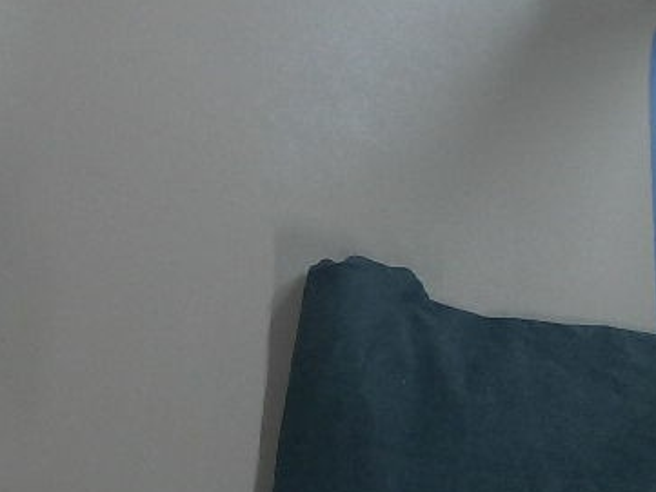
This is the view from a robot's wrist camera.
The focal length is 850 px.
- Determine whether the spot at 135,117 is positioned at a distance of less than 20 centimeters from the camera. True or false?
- false
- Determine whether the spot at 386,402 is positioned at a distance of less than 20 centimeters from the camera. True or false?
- false
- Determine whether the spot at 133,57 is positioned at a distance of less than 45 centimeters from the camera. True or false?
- true
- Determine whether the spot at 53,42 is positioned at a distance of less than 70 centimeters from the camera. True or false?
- true
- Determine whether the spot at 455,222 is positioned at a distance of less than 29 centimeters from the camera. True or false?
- false
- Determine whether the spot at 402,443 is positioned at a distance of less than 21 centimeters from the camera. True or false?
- false
